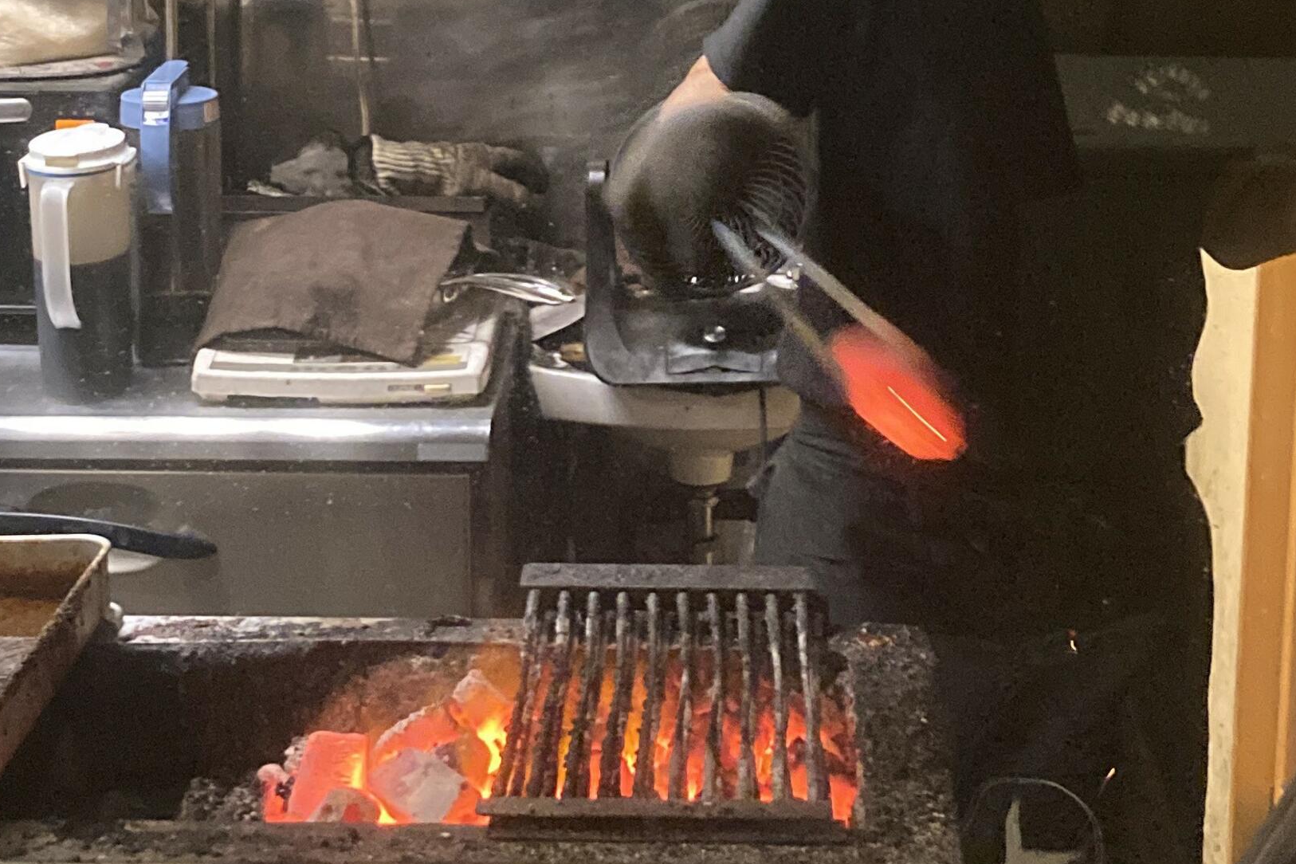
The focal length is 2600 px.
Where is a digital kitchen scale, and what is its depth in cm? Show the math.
Location: (355, 375)
Opposite edges: (194, 381), (491, 366)
Span in the image = sqrt((491 - 194)^2 + (381 - 366)^2) = 297 px
Real span ≈ 27.6 cm
Depth = focal length * real span / span in the image = 2600 * 27.6 / 297 = 241.6 cm
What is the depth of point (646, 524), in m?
2.138
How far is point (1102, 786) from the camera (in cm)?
198.9
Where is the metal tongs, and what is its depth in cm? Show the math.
Location: (851, 308)
Opposite edges: (714, 221), (961, 436)
Span in the image = sqrt((961 - 714)^2 + (436 - 221)^2) = 327 px
Real span ≈ 24.8 cm
Depth = focal length * real span / span in the image = 2600 * 24.8 / 327 = 197.2 cm
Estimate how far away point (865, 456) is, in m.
2.014
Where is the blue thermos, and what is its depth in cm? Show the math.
Location: (177, 204)
Opposite edges: (174, 58), (177, 358)
Span in the image = sqrt((177 - 174)^2 + (358 - 58)^2) = 300 px
Real span ≈ 25.4 cm
Depth = focal length * real span / span in the image = 2600 * 25.4 / 300 = 220.1 cm
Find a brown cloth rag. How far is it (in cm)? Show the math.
Location: (337, 279)
Opposite edges: (212, 296), (453, 261)
Span in the image = sqrt((453 - 212)^2 + (296 - 261)^2) = 244 px
Real span ≈ 21.5 cm
Depth = focal length * real span / span in the image = 2600 * 21.5 / 244 = 229.1 cm
